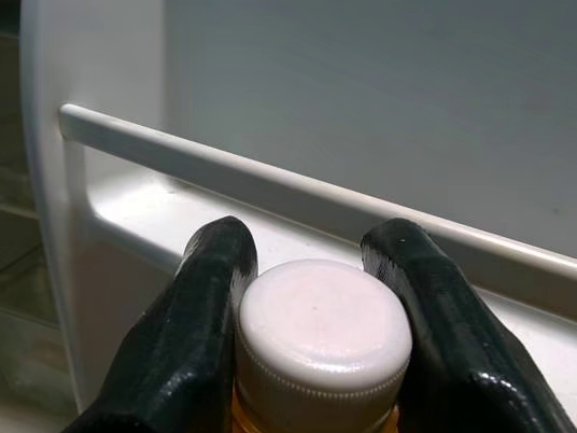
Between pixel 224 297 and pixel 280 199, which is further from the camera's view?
pixel 280 199

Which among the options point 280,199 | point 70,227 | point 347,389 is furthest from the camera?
point 70,227

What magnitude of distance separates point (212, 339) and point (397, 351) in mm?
27

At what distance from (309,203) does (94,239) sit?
124 millimetres

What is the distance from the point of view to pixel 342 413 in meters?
0.062

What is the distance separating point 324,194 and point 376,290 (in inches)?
2.31

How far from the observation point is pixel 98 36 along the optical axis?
0.183 metres

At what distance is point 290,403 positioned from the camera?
0.063m

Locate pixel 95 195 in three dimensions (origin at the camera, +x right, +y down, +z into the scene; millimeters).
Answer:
(-91, -10, 202)

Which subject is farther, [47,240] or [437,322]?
[47,240]

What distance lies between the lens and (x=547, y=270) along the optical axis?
0.103 meters

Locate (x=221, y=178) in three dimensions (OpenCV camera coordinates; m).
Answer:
(-0.023, -0.013, 0.149)

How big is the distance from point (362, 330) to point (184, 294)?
0.092 feet

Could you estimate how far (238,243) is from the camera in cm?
8.6

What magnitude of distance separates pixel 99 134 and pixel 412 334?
0.155m

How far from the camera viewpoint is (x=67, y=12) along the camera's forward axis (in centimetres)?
17.2

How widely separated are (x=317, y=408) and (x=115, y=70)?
0.181 meters

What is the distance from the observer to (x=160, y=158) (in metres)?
0.164

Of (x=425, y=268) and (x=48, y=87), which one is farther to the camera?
(x=48, y=87)

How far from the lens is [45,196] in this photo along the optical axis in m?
0.189

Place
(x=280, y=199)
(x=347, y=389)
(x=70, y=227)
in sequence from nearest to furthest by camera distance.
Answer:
(x=347, y=389), (x=280, y=199), (x=70, y=227)

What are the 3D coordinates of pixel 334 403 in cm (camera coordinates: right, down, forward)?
(0.6, 2.6, 6.1)

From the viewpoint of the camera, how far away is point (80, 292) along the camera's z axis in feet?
0.741
